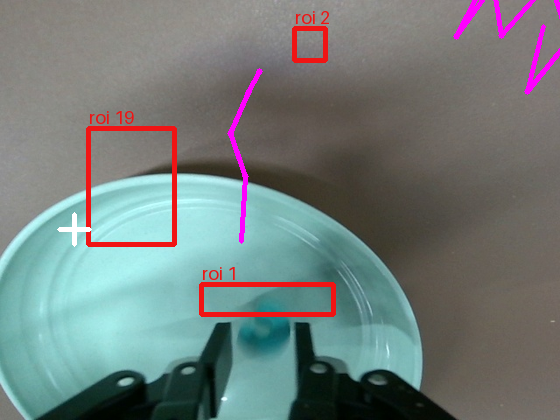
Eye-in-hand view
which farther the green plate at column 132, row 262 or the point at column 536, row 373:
The point at column 536, row 373.
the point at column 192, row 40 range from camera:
0.13 metres.
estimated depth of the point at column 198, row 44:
0.13 metres.
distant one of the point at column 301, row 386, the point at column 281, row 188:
The point at column 281, row 188.
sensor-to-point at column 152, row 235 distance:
0.14 metres.
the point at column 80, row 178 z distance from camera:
0.15 metres.
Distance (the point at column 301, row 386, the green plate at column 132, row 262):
0.09 metres.
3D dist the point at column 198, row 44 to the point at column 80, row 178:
0.08 metres.
